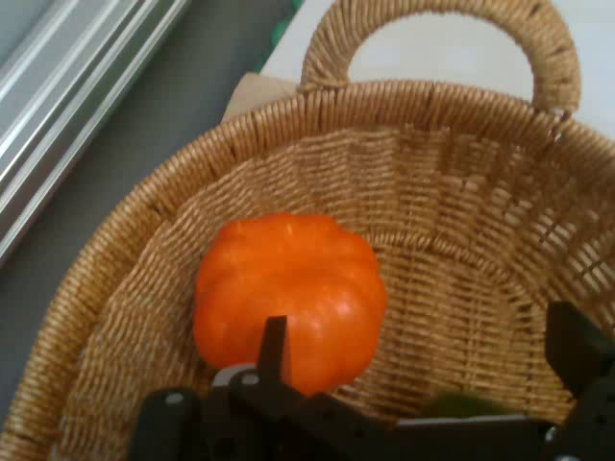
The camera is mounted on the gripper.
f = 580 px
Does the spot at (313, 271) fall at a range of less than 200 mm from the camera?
No
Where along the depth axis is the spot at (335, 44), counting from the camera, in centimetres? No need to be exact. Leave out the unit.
25
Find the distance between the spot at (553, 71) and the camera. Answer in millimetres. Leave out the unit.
227
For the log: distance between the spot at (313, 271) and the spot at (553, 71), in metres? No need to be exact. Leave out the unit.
0.12
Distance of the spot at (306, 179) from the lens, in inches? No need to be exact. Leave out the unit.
11
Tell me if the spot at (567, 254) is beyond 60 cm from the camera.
No
